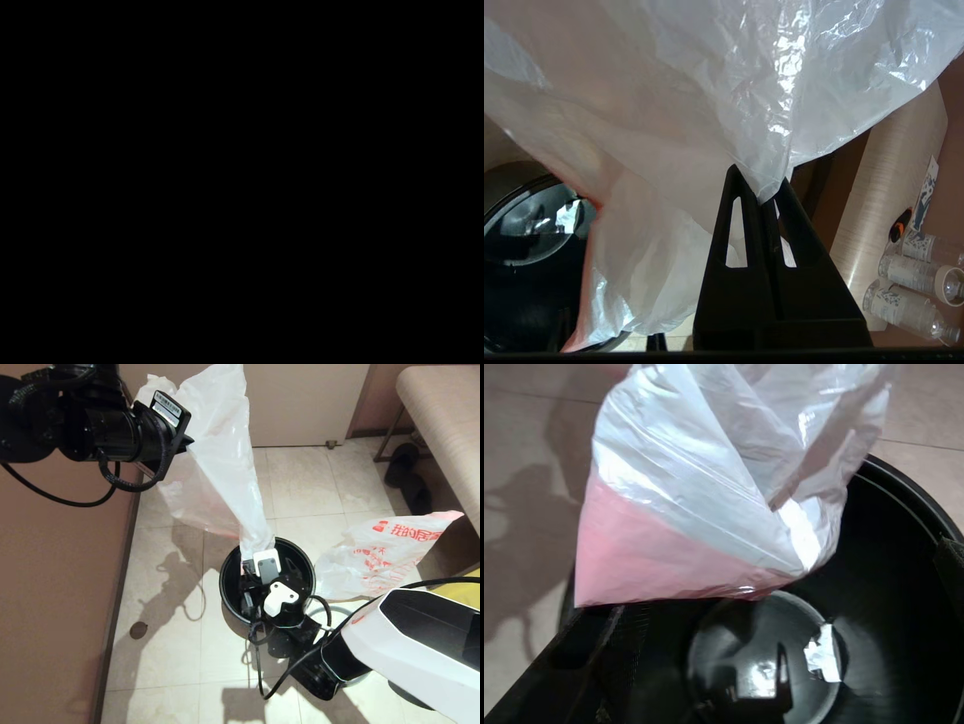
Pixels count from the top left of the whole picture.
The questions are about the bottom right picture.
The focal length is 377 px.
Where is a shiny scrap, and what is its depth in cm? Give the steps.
Position in the image: (823, 653)
Opposite edges: (804, 657), (835, 652)
Span in the image = √((835 - 804)² + (657 - 652)²) = 31 px
Actual span ≈ 3.7 cm
Distance from the camera = focal length · actual span / span in the image = 377 · 3.7 / 31 = 45.0 cm
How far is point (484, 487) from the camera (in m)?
0.536
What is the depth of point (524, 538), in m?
0.511
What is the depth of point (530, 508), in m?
0.526
